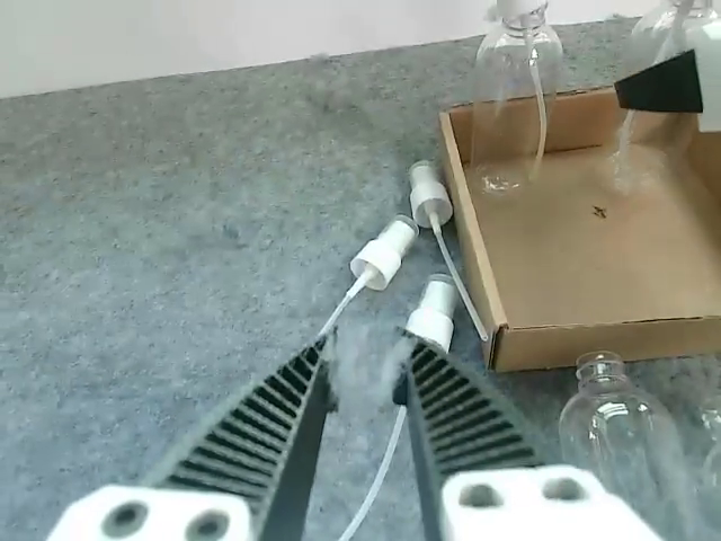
- Which is the closer of the two, the spot at pixel (x=376, y=448) or the spot at pixel (x=287, y=50)?
= spot at pixel (x=376, y=448)
- Could you check if the spot at pixel (x=175, y=320) is closer to the camera than 0.4 m?
= Yes
- the depth at the spot at pixel (x=310, y=277) (m)? Leave out the unit.
= 0.288
- the spot at pixel (x=160, y=253) further from lens than the spot at pixel (x=461, y=83)
= No
- What's the camera's distance to the spot at pixel (x=168, y=136) (m)? Leave out the unit.
= 0.383
